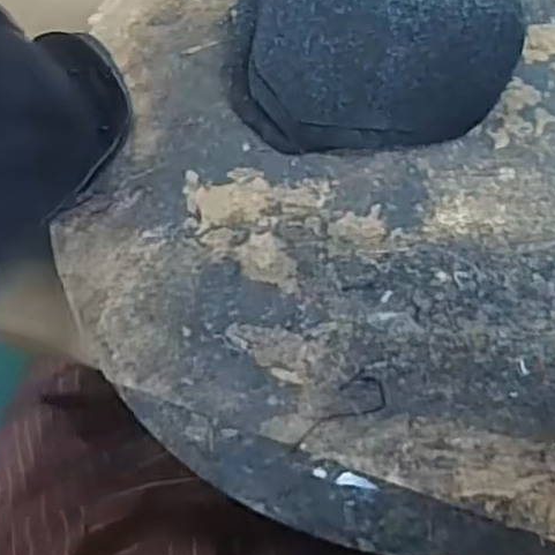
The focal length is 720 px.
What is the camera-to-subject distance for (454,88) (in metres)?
0.295

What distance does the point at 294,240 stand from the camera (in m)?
0.304

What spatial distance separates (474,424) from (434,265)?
0.067 meters

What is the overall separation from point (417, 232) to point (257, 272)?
0.071 meters

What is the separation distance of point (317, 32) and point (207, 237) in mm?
97

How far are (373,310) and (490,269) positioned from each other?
0.182 feet

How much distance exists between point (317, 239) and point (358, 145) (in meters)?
0.043

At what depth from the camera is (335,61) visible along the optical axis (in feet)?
0.947

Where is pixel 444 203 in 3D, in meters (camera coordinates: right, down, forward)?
(0.072, -0.034, 0.314)

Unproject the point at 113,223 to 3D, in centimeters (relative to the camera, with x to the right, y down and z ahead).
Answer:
(-6.7, -2.3, 29.2)

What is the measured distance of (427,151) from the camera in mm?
310

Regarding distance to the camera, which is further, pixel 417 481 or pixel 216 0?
pixel 417 481

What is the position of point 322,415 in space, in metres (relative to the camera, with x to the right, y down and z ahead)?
(0.018, 0.054, 0.311)

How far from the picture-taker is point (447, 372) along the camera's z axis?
12.54 inches

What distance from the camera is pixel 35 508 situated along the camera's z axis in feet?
1.373

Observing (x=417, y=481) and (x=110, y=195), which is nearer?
(x=110, y=195)

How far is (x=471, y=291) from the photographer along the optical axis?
0.318 m

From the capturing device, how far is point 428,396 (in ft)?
1.045

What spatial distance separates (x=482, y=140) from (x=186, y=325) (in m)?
0.151

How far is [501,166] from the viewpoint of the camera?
316 millimetres
